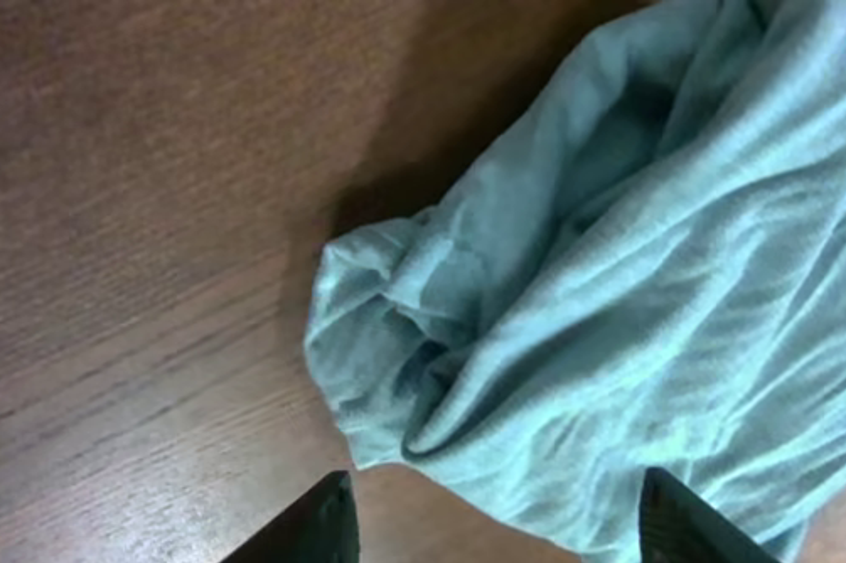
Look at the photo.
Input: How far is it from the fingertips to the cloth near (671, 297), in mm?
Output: 80 mm
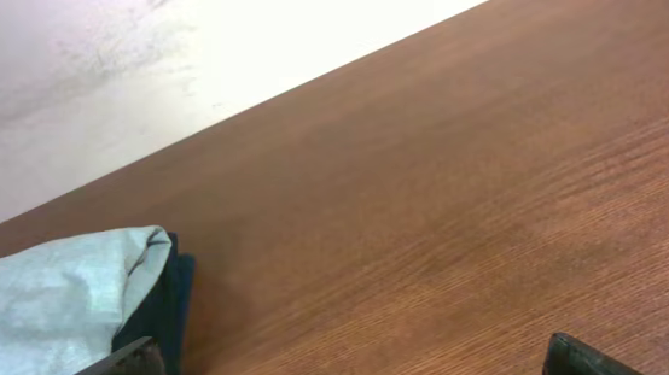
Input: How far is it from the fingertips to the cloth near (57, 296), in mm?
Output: 235 mm
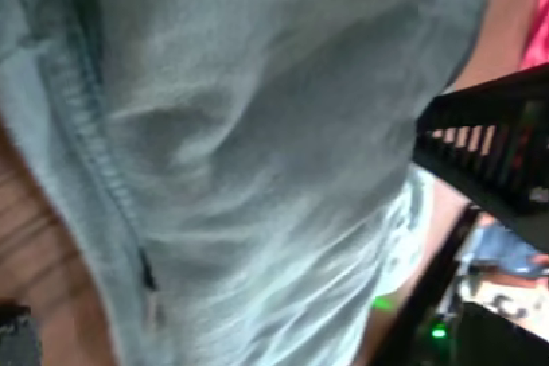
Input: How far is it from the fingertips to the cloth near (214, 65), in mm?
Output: 56 mm
